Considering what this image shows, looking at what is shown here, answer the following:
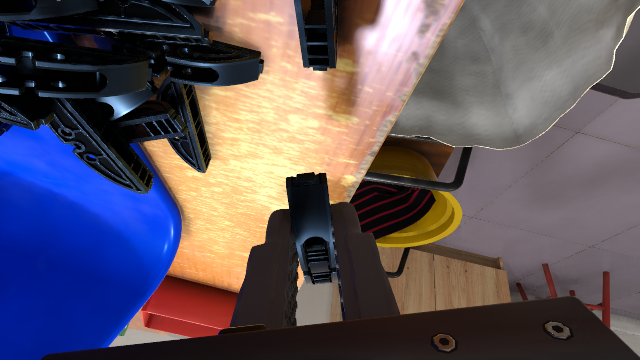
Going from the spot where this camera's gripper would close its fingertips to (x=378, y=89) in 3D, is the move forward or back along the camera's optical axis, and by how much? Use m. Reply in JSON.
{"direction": "forward", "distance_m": 0.045}

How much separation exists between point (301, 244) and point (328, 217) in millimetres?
17

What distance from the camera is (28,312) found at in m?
0.343

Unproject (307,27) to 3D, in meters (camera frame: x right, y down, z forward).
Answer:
(-0.005, -0.067, 0.158)

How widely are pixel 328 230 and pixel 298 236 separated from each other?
0.041ft

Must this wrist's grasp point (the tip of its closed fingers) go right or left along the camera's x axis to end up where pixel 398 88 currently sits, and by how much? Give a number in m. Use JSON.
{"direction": "right", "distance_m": 0.047}

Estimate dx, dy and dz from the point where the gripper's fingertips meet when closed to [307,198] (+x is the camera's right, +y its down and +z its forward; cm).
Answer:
(-0.2, -1.3, -2.4)

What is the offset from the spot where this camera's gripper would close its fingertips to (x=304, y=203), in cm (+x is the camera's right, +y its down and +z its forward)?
(-0.3, -1.1, -2.3)

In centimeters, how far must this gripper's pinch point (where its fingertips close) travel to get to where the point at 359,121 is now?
9.4

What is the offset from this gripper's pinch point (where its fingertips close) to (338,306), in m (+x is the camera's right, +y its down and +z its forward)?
(0.095, 0.612, 1.637)

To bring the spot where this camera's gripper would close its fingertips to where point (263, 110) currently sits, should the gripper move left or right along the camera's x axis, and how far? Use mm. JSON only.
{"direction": "left", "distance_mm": 34}

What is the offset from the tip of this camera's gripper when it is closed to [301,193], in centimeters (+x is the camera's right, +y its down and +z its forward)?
(-0.4, -1.5, -2.4)

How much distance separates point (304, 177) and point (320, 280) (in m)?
0.070

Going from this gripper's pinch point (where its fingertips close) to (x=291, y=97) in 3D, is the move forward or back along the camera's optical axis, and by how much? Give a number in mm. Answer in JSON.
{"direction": "forward", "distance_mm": 60}

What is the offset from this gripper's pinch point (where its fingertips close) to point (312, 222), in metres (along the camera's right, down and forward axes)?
(0.000, -0.004, -0.020)

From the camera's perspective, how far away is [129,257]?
37.8 centimetres

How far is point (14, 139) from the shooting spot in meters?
0.286

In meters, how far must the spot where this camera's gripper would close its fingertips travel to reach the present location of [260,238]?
0.252

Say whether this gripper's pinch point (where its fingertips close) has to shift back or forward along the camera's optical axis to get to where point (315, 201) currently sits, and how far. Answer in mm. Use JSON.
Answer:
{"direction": "back", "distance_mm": 23}

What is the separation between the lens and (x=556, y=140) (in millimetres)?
1180
